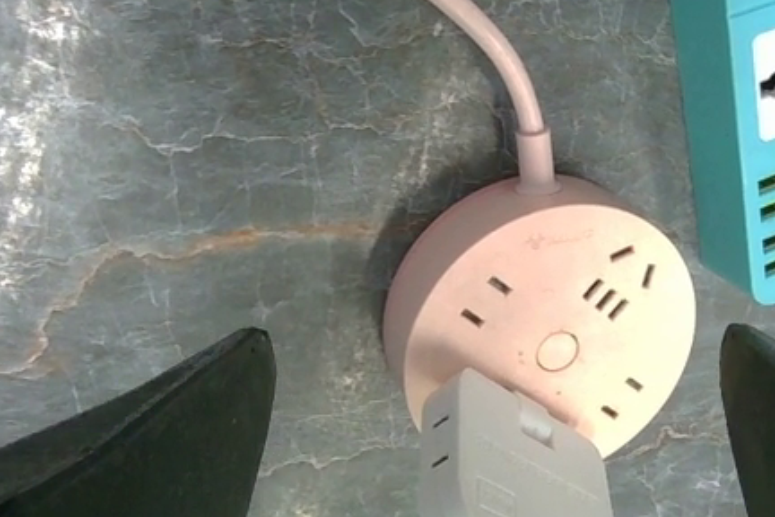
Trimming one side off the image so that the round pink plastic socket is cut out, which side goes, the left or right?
Right.
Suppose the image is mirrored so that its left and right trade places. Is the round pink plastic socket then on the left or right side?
Left.
